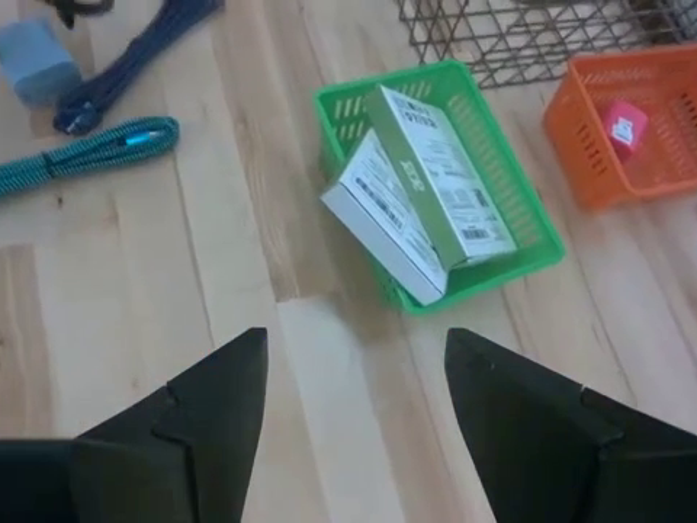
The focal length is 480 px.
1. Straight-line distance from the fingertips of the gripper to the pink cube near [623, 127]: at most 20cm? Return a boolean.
false
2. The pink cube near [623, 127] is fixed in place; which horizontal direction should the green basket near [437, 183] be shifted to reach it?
right
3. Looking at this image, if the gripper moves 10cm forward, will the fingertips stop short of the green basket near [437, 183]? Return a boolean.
true
